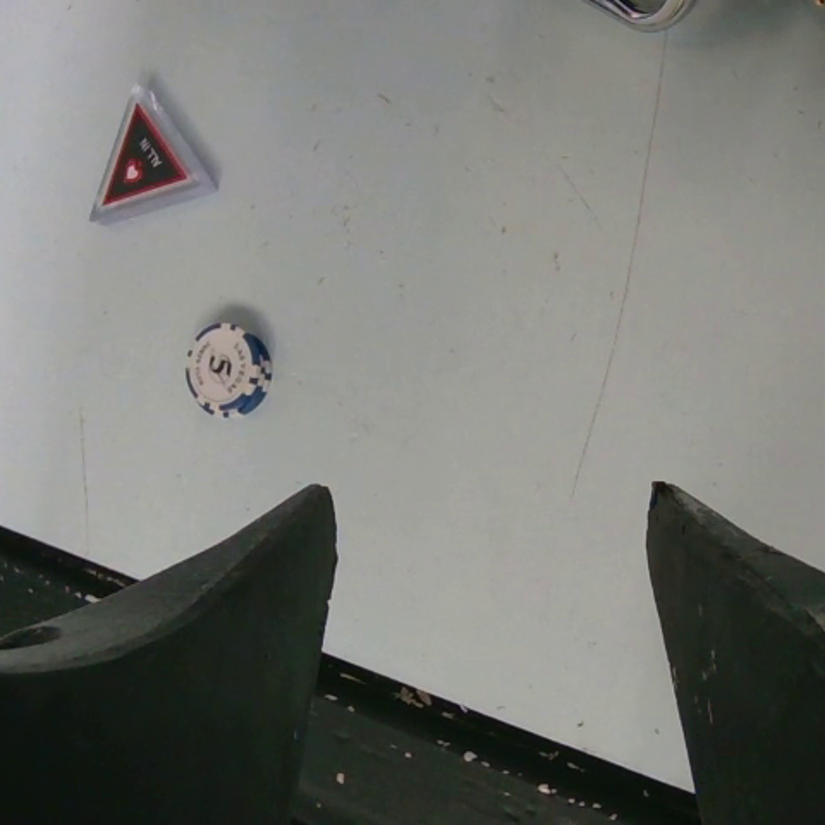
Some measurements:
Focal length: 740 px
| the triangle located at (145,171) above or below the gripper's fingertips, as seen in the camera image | Above. |
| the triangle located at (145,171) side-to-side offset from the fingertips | Left by 169 millimetres. |
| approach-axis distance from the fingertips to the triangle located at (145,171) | 237 millimetres. |
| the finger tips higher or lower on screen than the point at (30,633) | Higher. |
